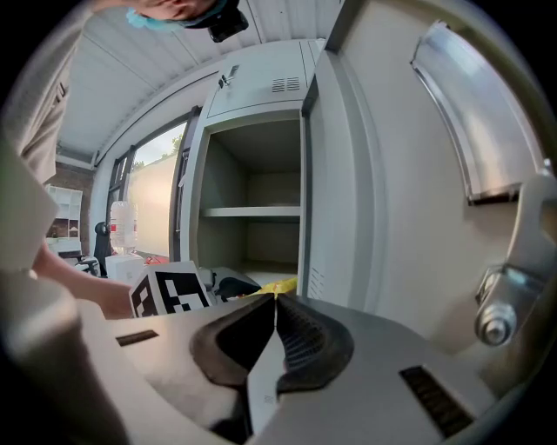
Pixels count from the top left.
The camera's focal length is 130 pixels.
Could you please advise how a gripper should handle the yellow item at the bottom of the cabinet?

Approach slowly and grip it gently.

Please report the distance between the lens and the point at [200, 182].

27.7 cm

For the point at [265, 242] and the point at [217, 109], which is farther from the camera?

The point at [265, 242]

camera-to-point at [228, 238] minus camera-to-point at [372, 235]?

36.1 cm

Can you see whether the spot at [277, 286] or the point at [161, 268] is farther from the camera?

The spot at [277, 286]

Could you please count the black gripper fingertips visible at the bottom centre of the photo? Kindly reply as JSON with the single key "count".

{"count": 2}

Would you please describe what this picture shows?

A wide-angle view from a gripper with black fingertips shows an open grey metal cabinet with a shelf, a yellow item near its base, and part of a person at the left beside a window.

